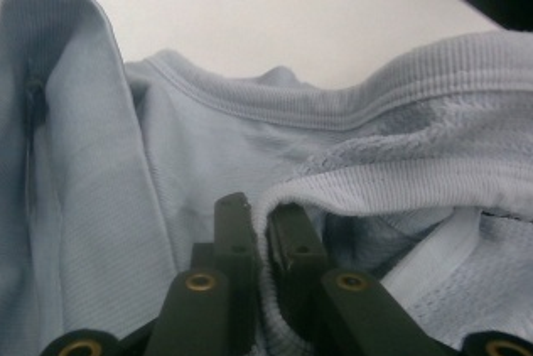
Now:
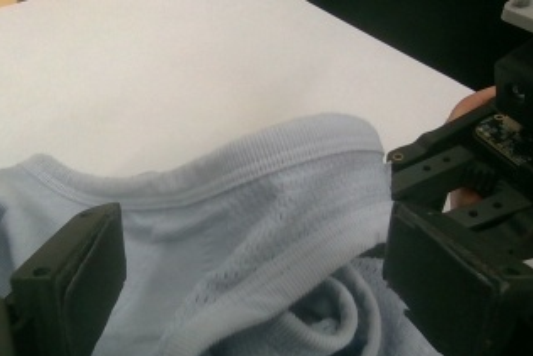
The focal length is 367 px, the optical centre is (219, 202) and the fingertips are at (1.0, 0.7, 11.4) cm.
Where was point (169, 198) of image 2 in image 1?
[326, 119]
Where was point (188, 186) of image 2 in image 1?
[351, 109]
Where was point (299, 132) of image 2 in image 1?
[494, 50]
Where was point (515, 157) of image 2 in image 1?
out of view
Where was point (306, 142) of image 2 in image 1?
[499, 65]
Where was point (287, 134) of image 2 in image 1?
[475, 50]
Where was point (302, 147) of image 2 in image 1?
[492, 71]
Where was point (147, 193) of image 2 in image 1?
[298, 108]
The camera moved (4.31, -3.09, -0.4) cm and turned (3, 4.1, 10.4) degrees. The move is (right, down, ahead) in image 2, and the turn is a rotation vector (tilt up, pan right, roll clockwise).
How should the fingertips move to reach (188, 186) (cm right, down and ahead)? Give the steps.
In image 1: (351, 109)
Lens distortion: small
Corrected for the turn = (351, 109) rotated by (-3, -4.1, -10.4) degrees = (304, 112)
Disparity in x = 304 - 188 = 116 px
Pixels from centre = 304 - 219 = 85 px
Depth = (focal length * move right - pixels from centre * move ahead) / disparity = (367 * 4.31 - 85 * (-0.4)) / 116 = (1581.77 - (-34)) / 116 = 1615.77 / 116 = 13.9 cm
Right of the camera = (x - centre x) * depth / focal length = (188 - 219) * 13.9 / 367 = -1.2 cm
Down from the camera = (y - centre y) * depth / focal length = (186 - 202) * 13.9 / 367 = -0.6 cm
Offset = (right, down, depth) - fingertips = (-1.2, -0.6, 13.9) - (1.0, 0.7, 11.4) = (-2.2, -1.3, 2.5) cm
Between the fingers? no
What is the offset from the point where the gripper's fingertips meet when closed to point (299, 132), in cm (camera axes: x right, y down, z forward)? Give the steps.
In image 1: (494, 50)
Lens distortion: small
Corrected for the turn = (494, 50) rotated by (-3, -4.1, -10.4) degrees = (422, 37)
Disparity in x = 422 - 299 = 123 px
Pixels from centre = 422 - 219 = 203 px
Depth = (focal length * move right - pixels from centre * move ahead) / disparity = (367 * 4.31 - 203 * (-0.4)) / 123 = (1581.77 - (-81.2)) / 123 = 1662.97 / 123 = 13.5 cm
Right of the camera = (x - centre x) * depth / focal length = (299 - 219) * 13.5 / 367 = 2.9 cm
Down from the camera = (y - centre y) * depth / focal length = (132 - 202) * 13.5 / 367 = -2.6 cm
Offset = (right, down, depth) - fingertips = (2.9, -2.6, 13.5) - (1.0, 0.7, 11.4) = (1.9, -3.3, 2.1) cm
Between the fingers? no
